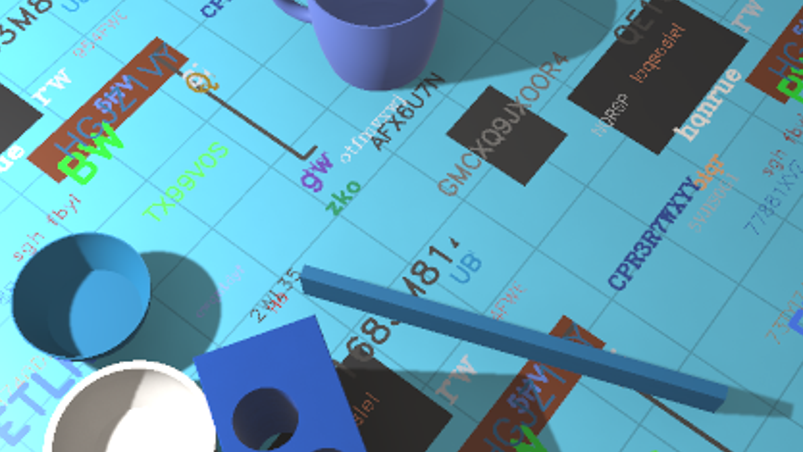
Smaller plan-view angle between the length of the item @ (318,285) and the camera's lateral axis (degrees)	18°
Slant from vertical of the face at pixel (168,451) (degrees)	90°
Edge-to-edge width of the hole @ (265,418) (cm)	3 centimeters
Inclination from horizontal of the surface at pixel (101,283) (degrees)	0°
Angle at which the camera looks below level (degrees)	63°
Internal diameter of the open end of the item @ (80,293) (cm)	8 centimeters
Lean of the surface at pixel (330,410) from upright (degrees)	90°
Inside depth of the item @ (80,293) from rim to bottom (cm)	3 centimeters
